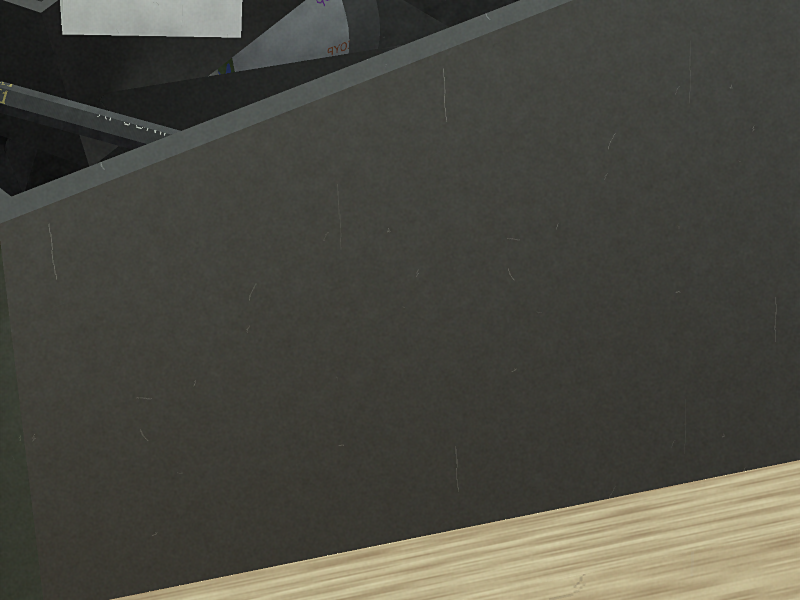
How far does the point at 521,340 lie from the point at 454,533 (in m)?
0.348

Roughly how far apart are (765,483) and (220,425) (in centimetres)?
30.0

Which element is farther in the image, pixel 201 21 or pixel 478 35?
pixel 201 21

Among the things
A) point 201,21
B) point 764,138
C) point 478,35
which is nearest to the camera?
point 478,35

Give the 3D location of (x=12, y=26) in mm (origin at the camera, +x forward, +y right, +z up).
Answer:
(1101, -131, 92)

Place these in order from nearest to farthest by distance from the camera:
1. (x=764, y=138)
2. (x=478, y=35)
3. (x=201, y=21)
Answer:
(x=478, y=35) < (x=764, y=138) < (x=201, y=21)

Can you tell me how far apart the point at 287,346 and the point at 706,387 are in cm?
17.1

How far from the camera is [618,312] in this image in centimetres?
96.1

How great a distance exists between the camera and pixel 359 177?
0.873 meters

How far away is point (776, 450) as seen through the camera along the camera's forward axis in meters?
1.035

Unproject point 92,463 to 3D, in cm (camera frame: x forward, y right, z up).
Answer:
(85.8, -8.1, -4.3)

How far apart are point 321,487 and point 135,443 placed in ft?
0.234

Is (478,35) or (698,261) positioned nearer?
(478,35)

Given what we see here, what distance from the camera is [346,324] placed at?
894 mm

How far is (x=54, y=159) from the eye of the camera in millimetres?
1265

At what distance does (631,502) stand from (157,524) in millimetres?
302

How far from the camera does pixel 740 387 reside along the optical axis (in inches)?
39.79

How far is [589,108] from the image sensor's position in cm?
91.6

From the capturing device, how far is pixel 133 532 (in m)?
0.878

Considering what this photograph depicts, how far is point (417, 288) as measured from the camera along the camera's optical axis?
2.969ft

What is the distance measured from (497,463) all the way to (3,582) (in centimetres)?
15.5

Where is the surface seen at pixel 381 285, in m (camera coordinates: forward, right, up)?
(0.896, -0.005, 0.004)
